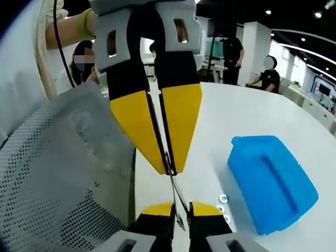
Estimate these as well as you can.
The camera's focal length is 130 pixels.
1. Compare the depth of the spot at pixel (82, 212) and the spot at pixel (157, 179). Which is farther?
the spot at pixel (157, 179)
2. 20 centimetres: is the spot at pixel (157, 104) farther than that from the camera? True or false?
true
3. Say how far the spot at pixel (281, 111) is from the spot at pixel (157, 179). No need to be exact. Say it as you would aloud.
sixty-six centimetres
